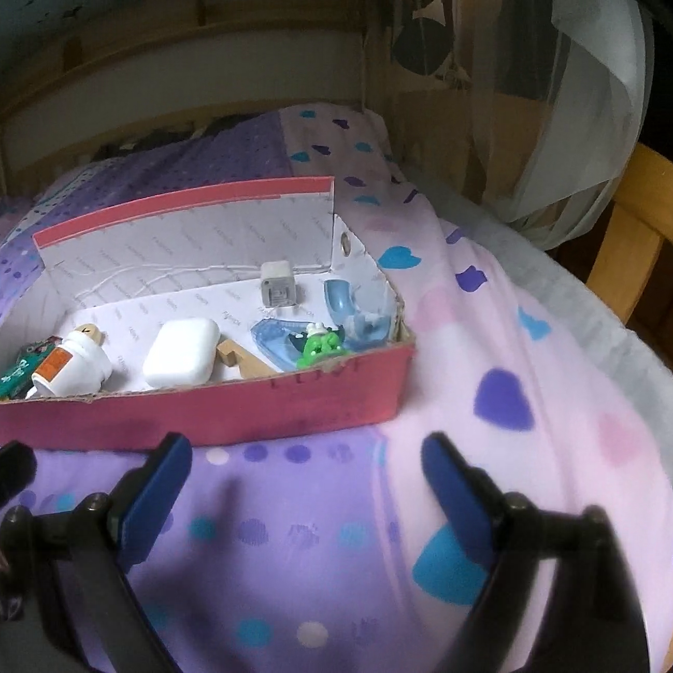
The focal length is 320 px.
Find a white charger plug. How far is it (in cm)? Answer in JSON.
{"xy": [279, 285], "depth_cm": 23.6}
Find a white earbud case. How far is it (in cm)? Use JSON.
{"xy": [183, 352], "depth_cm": 17.7}
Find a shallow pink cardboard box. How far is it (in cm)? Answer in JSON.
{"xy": [214, 409], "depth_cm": 13.5}
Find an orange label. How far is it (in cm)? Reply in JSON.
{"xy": [54, 364], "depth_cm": 14.3}
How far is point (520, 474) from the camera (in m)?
0.12
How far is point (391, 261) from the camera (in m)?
0.28
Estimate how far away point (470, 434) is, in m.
0.14
